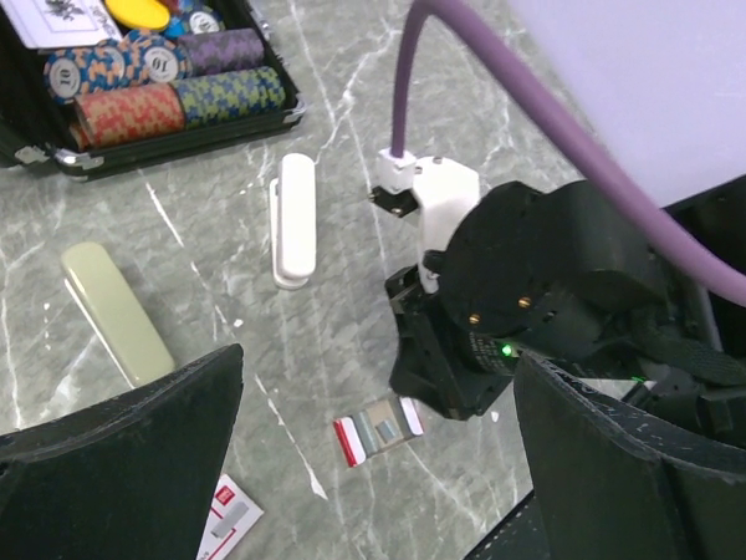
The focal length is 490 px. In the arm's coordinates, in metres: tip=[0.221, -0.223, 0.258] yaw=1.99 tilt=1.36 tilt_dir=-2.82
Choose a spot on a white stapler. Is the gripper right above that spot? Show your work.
White stapler: at (295, 234)
Going straight down, the gripper lands at: (242, 459)
Offset right in the picture ≈ 0.009 m
Offset up in the picture ≈ 0.167 m
Picture right, in the arm's axes = (cos(yaw), sin(yaw)) = (cos(1.99), sin(1.99)) = (-0.407, 0.913)
Picture up, in the arm's axes = (-sin(yaw), cos(yaw)) = (-0.913, -0.407)
Move = offset right × picture right + offset up × picture up = 0.009 × (-0.407, 0.913) + 0.167 × (-0.913, -0.407) = (-0.156, -0.060) m
Target = tip + move = (0.221, -0.223) + (-0.156, -0.060) = (0.065, -0.283) m
Length of the move = √((-0.156)² + (-0.060)²) = 0.167 m
Lined up (within 0.02 m)? 0.167 ≥ 0.02, so no
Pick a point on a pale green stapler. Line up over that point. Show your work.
Pale green stapler: at (118, 311)
Going straight down, the gripper lands at: (242, 459)
Offset right in the picture ≈ -0.097 m
Offset up in the picture ≈ 0.078 m
Picture right, in the arm's axes = (cos(yaw), sin(yaw)) = (cos(1.99), sin(1.99)) = (-0.407, 0.913)
Picture up, in the arm's axes = (-sin(yaw), cos(yaw)) = (-0.913, -0.407)
Move = offset right × picture right + offset up × picture up = -0.097 × (-0.407, 0.913) + 0.078 × (-0.913, -0.407) = (-0.032, -0.120) m
Target = tip + move = (0.221, -0.223) + (-0.032, -0.120) = (0.189, -0.343) m
Length of the move = √((-0.032)² + (-0.120)²) = 0.124 m
Lined up to begin with (within 0.02 m)? 0.124 ≥ 0.02, so no
